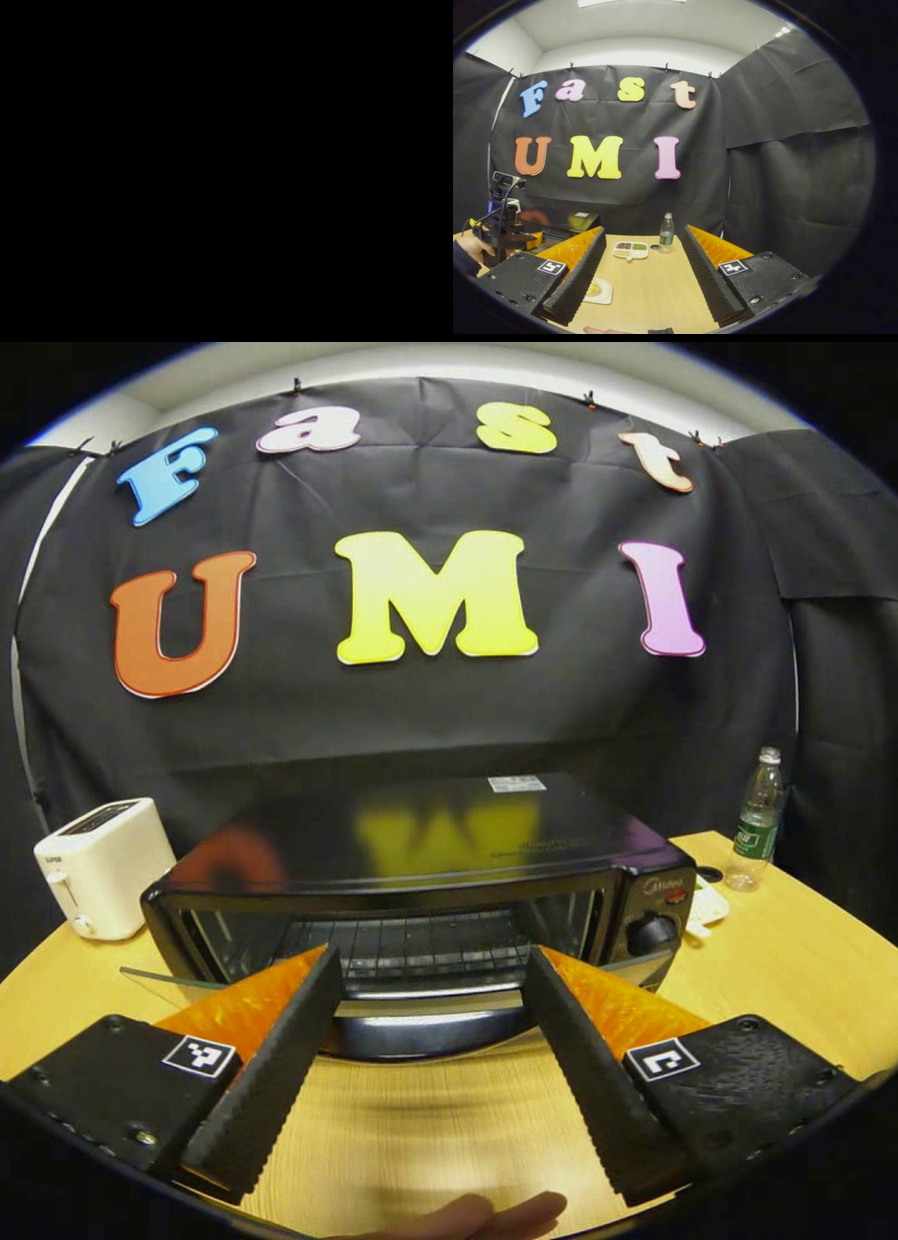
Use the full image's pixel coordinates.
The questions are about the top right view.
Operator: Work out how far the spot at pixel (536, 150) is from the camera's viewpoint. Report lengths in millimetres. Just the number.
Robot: 740
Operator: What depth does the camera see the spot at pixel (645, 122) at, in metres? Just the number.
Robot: 1.006
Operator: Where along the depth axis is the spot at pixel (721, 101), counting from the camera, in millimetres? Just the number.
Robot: 1183
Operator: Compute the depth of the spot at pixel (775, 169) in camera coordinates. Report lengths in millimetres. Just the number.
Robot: 712
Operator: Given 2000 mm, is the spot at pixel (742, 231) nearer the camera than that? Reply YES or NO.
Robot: YES
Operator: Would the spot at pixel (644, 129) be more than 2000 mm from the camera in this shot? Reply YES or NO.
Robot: NO
